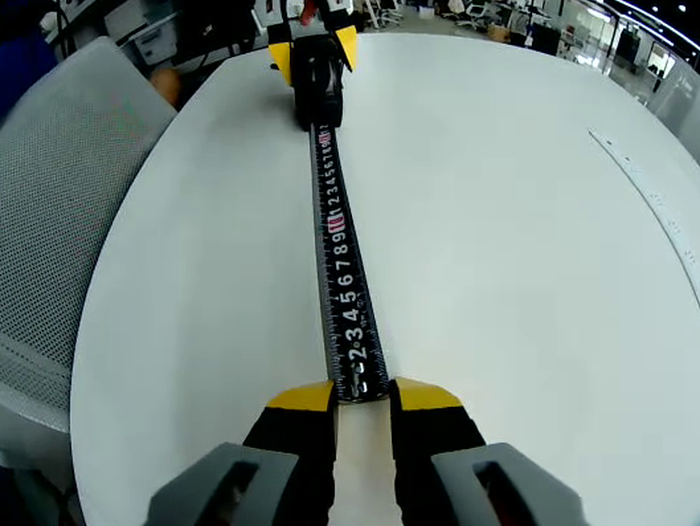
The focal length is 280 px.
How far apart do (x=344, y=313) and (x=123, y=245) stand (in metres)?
0.21

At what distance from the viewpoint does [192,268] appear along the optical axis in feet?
0.57

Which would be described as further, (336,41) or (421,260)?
(336,41)

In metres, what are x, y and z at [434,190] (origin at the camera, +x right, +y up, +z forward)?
(0.062, 0.053, 0.194)

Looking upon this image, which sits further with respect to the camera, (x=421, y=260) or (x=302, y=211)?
(x=302, y=211)

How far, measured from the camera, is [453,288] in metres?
0.15

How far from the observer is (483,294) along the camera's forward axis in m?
0.15

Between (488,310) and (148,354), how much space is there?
8.33 inches

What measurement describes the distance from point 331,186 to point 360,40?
470mm

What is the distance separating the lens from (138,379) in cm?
13.2

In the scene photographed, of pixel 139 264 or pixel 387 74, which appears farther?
pixel 387 74

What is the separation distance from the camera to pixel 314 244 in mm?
176

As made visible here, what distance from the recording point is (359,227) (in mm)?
180

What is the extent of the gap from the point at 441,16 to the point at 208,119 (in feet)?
19.07

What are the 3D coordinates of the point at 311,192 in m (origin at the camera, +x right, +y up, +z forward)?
(-0.028, 0.051, 0.200)

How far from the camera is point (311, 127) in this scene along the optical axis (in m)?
0.23

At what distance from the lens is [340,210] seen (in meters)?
0.17

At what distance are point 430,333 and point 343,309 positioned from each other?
49 millimetres

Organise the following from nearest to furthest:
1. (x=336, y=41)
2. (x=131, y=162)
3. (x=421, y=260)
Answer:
(x=421, y=260), (x=336, y=41), (x=131, y=162)

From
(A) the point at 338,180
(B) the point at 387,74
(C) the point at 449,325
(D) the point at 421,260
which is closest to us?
(C) the point at 449,325

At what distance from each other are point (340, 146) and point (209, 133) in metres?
0.17

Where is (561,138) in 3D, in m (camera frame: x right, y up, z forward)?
(0.246, 0.142, 0.234)

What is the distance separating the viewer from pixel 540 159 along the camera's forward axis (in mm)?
212
